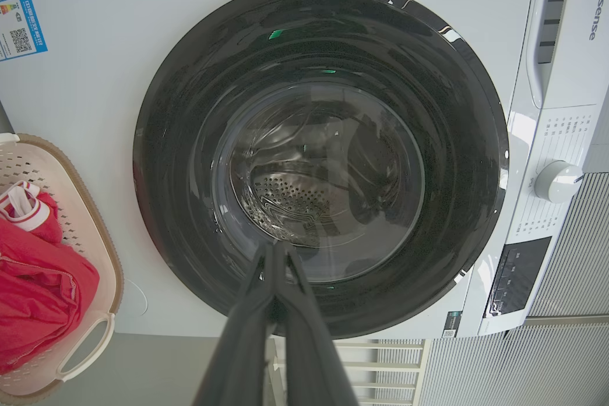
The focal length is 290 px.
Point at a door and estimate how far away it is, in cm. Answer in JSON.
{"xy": [178, 170], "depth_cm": 35.0}
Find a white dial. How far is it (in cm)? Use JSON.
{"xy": [559, 182], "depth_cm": 32.6}
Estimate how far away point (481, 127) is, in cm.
28.5
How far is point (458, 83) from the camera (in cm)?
27.6
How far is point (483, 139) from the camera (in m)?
0.287
